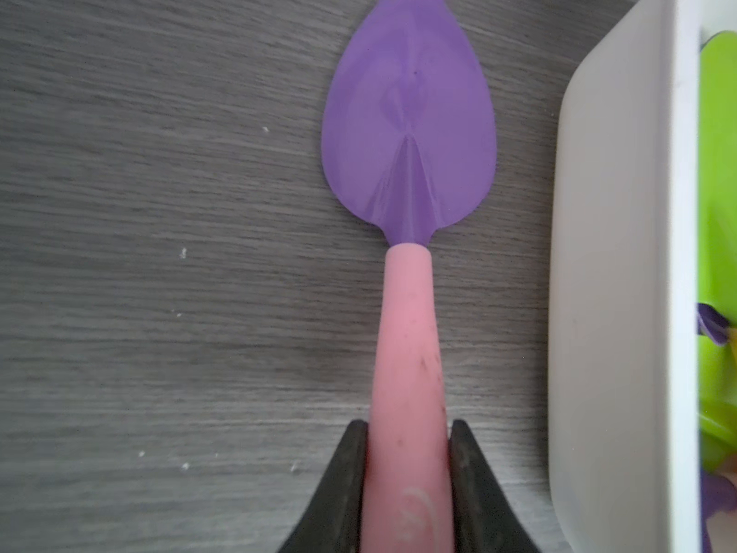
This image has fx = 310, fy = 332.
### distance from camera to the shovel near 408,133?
That's 110 mm.

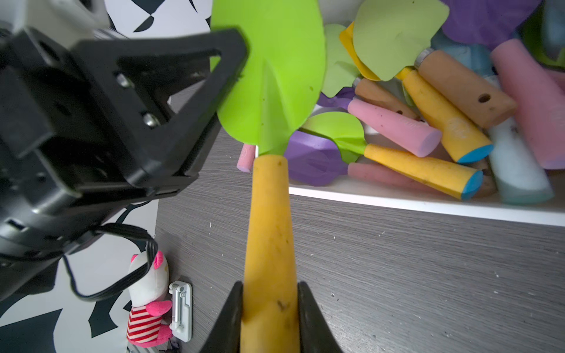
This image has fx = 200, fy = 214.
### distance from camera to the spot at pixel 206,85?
That's 97 mm.

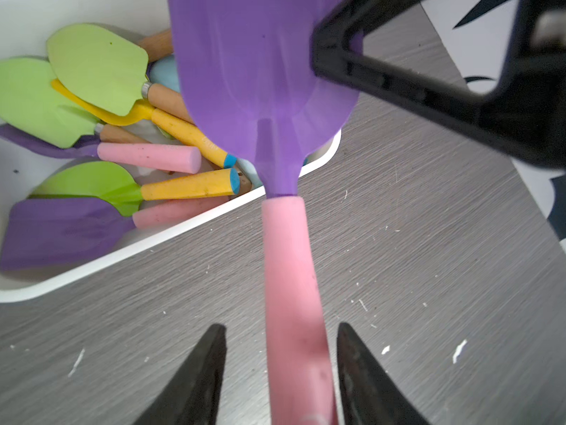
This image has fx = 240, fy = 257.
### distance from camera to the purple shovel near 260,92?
That's 103 mm.

